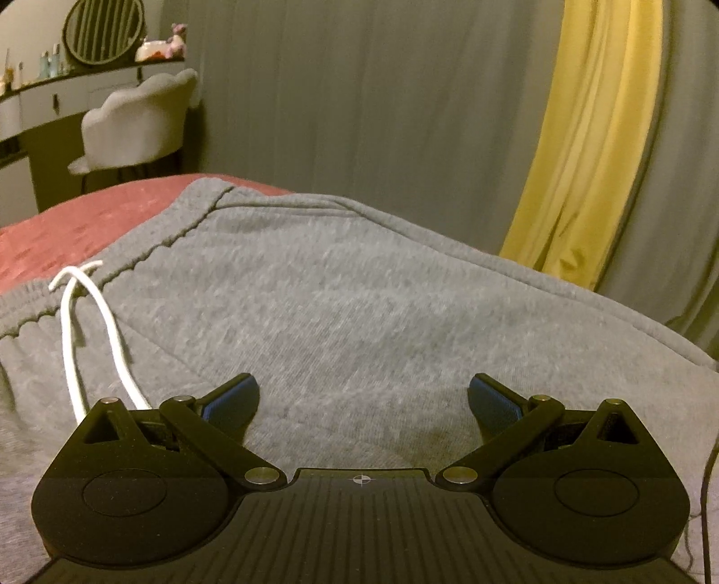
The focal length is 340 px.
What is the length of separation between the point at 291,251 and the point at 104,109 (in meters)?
1.081

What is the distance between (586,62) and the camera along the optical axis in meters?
0.600

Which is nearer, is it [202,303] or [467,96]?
[202,303]

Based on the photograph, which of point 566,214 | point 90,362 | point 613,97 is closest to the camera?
point 90,362

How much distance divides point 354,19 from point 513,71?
1.648ft

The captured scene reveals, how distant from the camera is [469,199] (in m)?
0.938

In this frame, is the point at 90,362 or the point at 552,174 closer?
the point at 90,362

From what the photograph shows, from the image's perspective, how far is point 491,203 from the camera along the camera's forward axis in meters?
0.918

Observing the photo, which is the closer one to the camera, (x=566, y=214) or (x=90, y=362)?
(x=90, y=362)

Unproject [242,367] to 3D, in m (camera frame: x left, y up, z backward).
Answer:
(0.058, -0.031, -0.154)

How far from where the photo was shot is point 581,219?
0.837 meters

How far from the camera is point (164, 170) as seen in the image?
1.142 meters

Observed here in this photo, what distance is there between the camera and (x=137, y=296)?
169mm

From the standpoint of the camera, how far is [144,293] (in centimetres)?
17.1

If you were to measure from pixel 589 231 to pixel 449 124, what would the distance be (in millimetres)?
534

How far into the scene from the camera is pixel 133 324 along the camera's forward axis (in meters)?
0.158

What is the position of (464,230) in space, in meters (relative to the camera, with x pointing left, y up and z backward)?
(-0.323, 0.226, -0.997)

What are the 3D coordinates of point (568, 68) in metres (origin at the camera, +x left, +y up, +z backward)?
(-0.589, 0.668, -0.633)

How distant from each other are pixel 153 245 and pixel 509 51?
0.982 meters

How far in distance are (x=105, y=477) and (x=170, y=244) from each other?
0.647 feet

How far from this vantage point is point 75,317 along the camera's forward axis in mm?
148

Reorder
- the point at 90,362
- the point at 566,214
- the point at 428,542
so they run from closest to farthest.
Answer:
the point at 428,542 → the point at 90,362 → the point at 566,214

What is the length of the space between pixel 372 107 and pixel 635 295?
1.040m
